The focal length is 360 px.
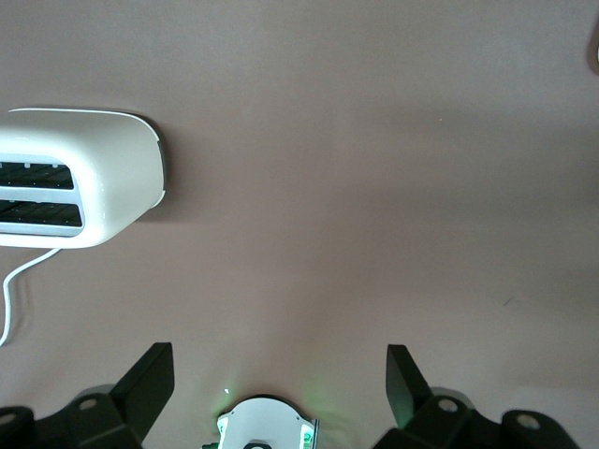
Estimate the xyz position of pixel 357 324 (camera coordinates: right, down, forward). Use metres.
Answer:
(0.091, 0.160, 0.606)

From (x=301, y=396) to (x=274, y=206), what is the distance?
0.38m

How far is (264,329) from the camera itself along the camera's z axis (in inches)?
24.43

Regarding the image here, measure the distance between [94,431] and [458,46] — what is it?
50.1cm

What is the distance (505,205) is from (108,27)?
0.58 metres

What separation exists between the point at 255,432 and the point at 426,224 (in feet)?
1.52

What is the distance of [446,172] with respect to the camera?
1.632ft

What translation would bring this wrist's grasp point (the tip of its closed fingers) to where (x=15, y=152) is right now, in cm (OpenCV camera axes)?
(-26.7, -13.5, 18.4)

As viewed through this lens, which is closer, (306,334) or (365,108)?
(365,108)

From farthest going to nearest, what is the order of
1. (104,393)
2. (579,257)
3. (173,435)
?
(173,435) > (579,257) > (104,393)

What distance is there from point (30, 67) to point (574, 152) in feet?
2.37

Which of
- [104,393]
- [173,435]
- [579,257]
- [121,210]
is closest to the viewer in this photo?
[104,393]

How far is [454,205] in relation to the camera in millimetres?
516

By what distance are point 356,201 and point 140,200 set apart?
286 millimetres

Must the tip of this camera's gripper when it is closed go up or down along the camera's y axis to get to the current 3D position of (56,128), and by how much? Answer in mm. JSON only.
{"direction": "up", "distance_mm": 164}

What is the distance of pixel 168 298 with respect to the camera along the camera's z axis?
1.980 feet

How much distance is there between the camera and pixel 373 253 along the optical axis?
552 millimetres

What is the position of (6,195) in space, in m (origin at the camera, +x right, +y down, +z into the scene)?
(-0.309, -0.034, 0.375)

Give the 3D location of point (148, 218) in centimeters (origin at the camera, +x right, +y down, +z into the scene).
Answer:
(-23.3, -1.5, 54.6)

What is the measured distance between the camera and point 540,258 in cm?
54.3

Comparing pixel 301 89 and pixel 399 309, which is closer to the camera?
pixel 301 89

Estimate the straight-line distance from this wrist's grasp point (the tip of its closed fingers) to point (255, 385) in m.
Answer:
0.56

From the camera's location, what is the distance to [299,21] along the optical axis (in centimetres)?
43.2

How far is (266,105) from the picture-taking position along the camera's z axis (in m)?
0.47

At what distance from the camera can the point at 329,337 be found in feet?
2.04

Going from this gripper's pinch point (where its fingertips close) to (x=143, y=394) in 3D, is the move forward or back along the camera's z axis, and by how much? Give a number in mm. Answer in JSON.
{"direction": "back", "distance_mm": 42}

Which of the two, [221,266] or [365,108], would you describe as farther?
[221,266]
